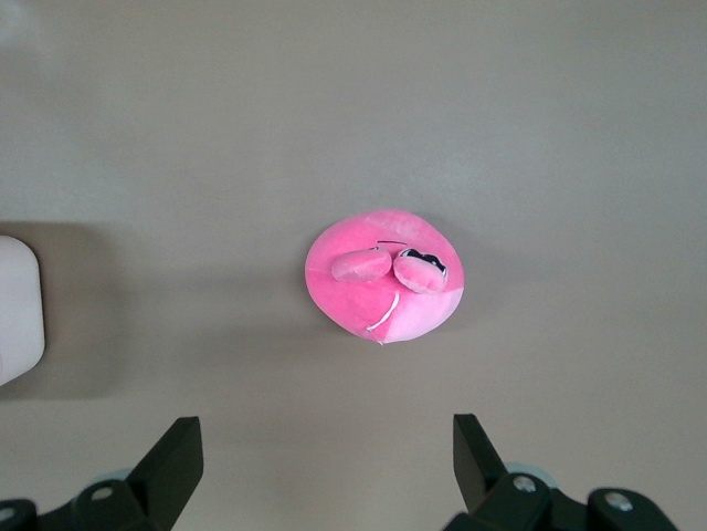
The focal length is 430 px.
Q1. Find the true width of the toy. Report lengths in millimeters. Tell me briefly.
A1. The toy measures 172 mm across.

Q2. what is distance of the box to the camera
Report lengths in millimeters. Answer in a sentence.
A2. The distance between the camera and the box comes out to 534 mm.

